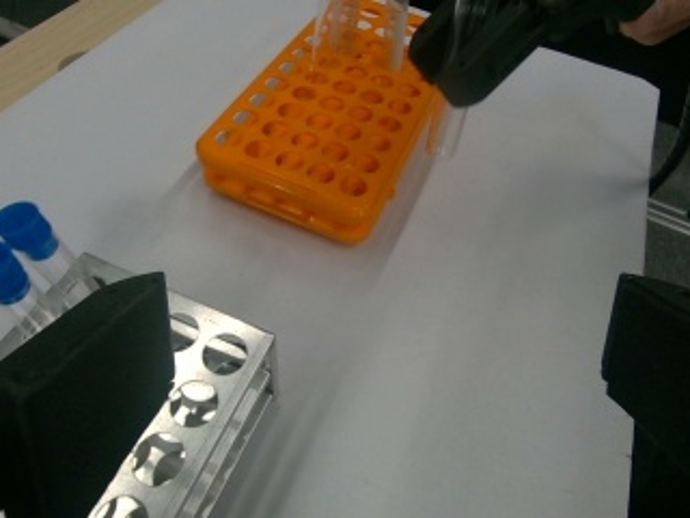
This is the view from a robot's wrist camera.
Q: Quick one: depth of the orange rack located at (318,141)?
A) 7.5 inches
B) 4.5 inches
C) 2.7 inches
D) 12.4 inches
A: D
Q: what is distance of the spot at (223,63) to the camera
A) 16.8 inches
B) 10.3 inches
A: A
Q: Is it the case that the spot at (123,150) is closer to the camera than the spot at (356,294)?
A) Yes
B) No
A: B
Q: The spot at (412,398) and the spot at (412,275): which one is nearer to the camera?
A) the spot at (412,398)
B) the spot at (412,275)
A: A
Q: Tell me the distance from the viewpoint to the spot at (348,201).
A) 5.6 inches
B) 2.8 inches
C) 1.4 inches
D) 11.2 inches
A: D
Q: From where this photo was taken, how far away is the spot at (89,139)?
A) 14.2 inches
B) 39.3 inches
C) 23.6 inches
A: A
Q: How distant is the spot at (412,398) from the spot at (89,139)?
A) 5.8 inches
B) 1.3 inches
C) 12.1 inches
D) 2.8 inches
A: C
